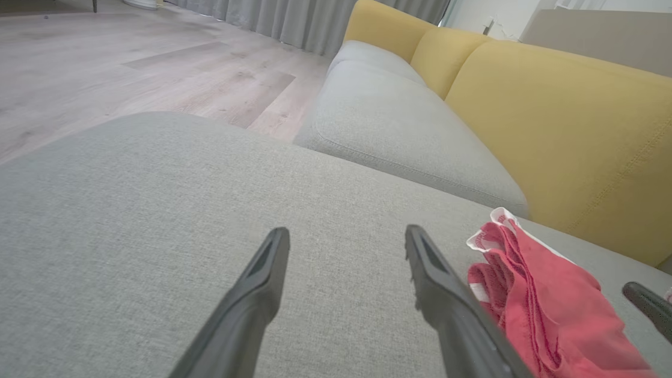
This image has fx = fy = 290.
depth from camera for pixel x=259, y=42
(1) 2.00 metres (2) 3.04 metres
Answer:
2
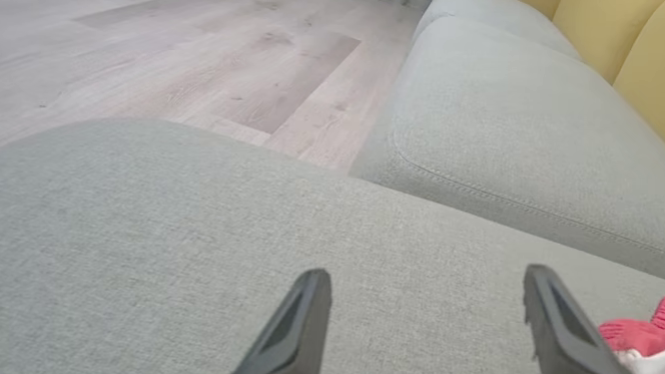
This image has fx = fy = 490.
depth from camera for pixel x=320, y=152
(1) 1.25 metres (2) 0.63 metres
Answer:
1
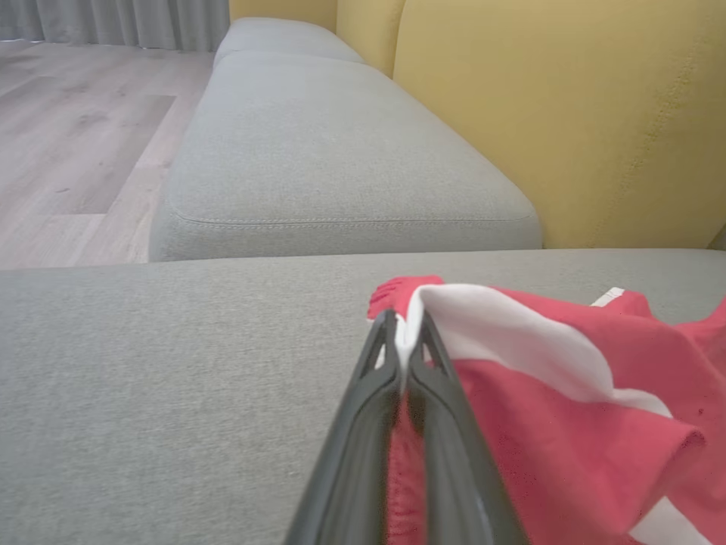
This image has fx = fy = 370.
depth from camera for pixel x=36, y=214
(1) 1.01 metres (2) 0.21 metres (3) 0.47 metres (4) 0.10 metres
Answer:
1
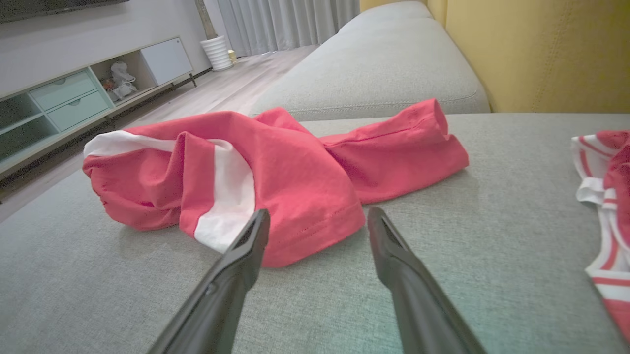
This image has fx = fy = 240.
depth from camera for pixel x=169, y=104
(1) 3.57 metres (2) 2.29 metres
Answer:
2
